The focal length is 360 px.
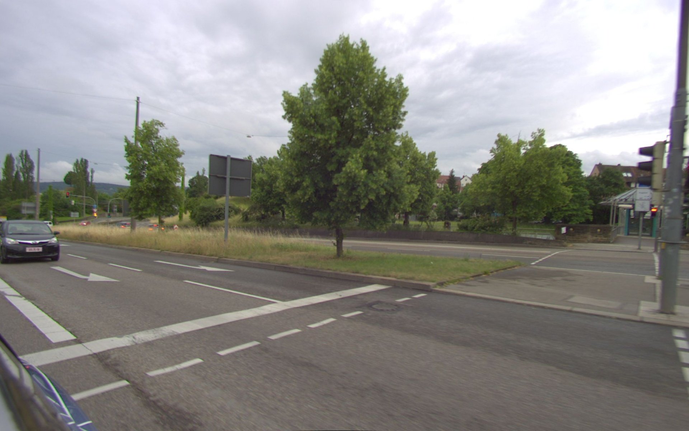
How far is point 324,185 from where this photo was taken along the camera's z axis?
13287 millimetres

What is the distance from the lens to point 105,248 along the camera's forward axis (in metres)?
23.5

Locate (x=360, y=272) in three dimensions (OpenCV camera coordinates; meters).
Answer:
(0.62, 1.64, 10.47)

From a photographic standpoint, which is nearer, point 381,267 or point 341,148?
point 381,267

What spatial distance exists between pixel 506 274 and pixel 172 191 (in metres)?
21.3

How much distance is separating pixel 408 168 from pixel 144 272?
9999 millimetres

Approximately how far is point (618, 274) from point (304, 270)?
11.0m

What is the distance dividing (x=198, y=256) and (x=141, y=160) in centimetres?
1133

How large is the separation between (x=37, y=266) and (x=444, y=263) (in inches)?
597

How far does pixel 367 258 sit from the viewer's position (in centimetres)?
1578

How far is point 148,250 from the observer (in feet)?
64.8

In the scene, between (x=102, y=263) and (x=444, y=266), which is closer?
(x=444, y=266)

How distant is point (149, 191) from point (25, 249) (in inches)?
418

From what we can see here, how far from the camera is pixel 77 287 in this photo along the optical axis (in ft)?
27.7

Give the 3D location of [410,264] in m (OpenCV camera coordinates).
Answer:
(2.65, 1.81, 13.29)

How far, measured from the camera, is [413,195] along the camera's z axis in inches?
556

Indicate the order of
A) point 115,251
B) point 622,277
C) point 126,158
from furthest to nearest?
point 126,158
point 115,251
point 622,277

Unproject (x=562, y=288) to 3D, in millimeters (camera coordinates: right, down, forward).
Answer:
(5735, 1845, 9179)

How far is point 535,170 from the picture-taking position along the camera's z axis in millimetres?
26440

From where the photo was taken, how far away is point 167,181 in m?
23.6

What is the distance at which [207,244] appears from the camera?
671 inches

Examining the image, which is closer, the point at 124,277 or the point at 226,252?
the point at 124,277

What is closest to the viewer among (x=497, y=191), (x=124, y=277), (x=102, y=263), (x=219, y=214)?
(x=124, y=277)
